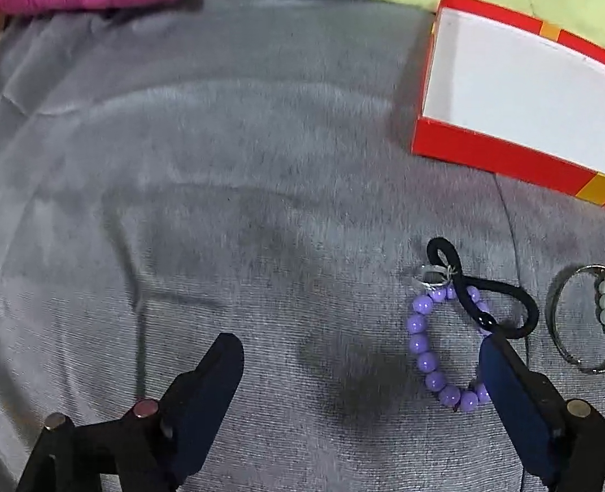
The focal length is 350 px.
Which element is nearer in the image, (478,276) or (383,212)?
(478,276)

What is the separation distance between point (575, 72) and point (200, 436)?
443mm

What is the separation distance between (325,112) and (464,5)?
0.259 m

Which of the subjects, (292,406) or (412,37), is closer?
(292,406)

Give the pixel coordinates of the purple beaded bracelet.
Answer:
(430,355)

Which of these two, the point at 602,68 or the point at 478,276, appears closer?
the point at 478,276

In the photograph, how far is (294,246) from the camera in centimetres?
17.9

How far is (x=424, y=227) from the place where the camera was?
0.180 m

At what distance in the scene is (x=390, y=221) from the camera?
18.3 cm

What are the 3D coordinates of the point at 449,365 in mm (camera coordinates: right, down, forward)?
(67, 56, 143)

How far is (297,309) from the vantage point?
6.37 inches

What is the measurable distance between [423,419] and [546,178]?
0.550 feet

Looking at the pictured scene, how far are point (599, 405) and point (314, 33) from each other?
38.5 centimetres

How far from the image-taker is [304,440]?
13.5 cm

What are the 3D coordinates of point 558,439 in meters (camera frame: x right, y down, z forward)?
(0.056, 0.045, 0.053)

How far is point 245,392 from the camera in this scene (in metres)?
0.146

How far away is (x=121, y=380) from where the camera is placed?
15.2 cm

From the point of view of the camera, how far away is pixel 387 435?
0.433ft
